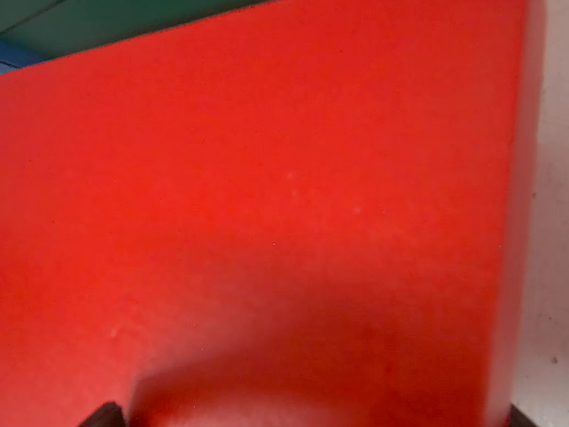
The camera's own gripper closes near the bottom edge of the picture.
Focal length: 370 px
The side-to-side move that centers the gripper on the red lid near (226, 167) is 22 millimetres to the left.
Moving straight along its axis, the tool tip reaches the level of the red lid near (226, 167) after 23 millimetres.
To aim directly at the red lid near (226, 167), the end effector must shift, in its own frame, up.
